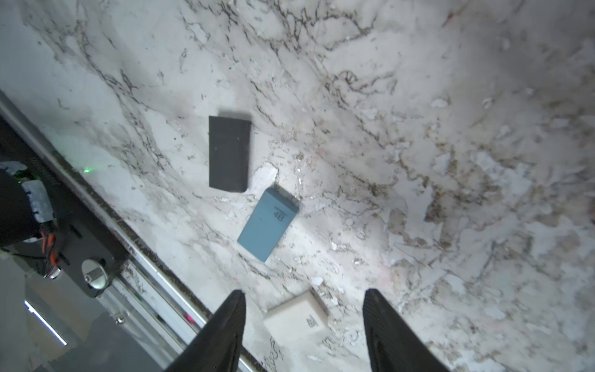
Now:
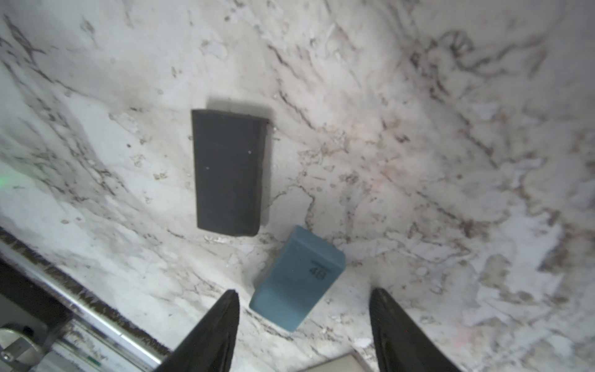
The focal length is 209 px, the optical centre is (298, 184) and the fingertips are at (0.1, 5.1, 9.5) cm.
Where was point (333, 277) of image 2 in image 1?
[288, 220]
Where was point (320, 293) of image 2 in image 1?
[281, 231]
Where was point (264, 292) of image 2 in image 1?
[246, 230]
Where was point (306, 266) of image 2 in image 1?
[271, 210]
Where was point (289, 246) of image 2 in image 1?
[262, 198]
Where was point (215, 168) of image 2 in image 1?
[220, 149]
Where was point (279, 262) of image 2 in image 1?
[256, 209]
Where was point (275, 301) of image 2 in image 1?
[253, 236]
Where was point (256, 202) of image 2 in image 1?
[243, 171]
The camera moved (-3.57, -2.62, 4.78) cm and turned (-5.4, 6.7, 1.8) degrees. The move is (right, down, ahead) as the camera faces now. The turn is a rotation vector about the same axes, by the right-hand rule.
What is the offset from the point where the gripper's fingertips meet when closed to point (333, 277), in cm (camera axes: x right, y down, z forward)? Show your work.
Same point in image 1: (288, 220)
Lens distortion: small
With the camera's turn undone = (288, 220) rotated by (5.4, -6.7, -1.8) degrees = (264, 201)
Shift in y = 201 - 277 = -76 px
Pixels from centre = 201 - 184 = 17 px
Depth = (focal length * move down - pixels from centre * move ahead) / shift = (209 * (-2.62) - 17 * 4.78) / (-76) = (-547.58 - 81.26) / (-76) = -628.84 / (-76) = 8.3 cm
Right of the camera: about 1.3 cm
Down from the camera: about 3.4 cm
From the fingertips = (right, down, depth) - fingertips = (1.3, 3.4, 8.3) - (0.1, 5.1, 9.5) = (1.2, -1.7, -1.2) cm
Between the fingers? no
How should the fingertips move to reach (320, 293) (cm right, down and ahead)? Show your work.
Same point in image 1: (281, 231)
Lens distortion: small
With the camera's turn undone = (281, 231) rotated by (5.4, -6.7, -1.8) degrees = (258, 212)
Shift in y = 212 - 293 = -81 px
Pixels from centre = 212 - 184 = 28 px
Depth = (focal length * move down - pixels from centre * move ahead) / shift = (209 * (-2.62) - 28 * 4.78) / (-81) = (-547.58 - 133.84) / (-81) = -681.42 / (-81) = 8.4 cm
Right of the camera: about 0.9 cm
Down from the camera: about 4.1 cm
From the fingertips = (right, down, depth) - fingertips = (0.9, 4.1, 8.4) - (0.1, 5.1, 9.5) = (0.8, -1.0, -1.1) cm
Between the fingers? maybe
